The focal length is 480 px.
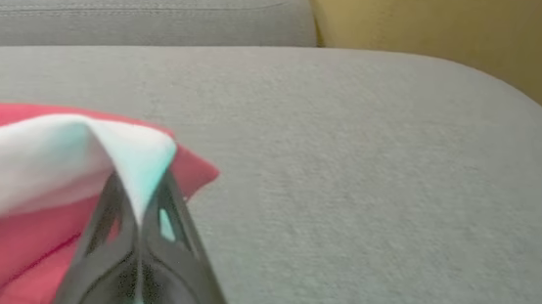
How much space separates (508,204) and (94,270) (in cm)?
27.0

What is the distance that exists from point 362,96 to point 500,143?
8.6 cm

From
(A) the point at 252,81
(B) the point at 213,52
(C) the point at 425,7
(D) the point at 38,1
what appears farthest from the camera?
(C) the point at 425,7

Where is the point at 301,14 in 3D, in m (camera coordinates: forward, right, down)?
(0.553, 0.032, -0.151)

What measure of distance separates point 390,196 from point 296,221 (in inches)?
2.27

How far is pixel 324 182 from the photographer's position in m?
0.27

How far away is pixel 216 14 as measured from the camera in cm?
49.8

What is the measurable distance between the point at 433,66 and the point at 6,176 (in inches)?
15.26

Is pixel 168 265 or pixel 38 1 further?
pixel 38 1

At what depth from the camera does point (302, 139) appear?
0.30 meters

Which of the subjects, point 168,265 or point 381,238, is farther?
point 381,238

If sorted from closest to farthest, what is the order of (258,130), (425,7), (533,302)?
(533,302) → (258,130) → (425,7)

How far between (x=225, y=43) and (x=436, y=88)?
0.699 feet

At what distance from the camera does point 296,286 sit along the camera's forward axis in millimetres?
218

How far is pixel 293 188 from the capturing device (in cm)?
26.2

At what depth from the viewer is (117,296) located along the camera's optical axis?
0.234ft

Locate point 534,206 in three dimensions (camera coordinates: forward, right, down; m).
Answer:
(0.302, 0.137, 0.029)

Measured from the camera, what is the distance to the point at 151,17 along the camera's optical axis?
1.556 ft

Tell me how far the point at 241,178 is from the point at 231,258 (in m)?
0.05

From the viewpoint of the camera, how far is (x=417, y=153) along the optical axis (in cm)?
31.1

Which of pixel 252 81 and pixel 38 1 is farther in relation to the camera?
pixel 38 1

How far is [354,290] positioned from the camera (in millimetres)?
225

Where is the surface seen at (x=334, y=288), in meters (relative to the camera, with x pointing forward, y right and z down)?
(0.223, 0.026, 0.059)
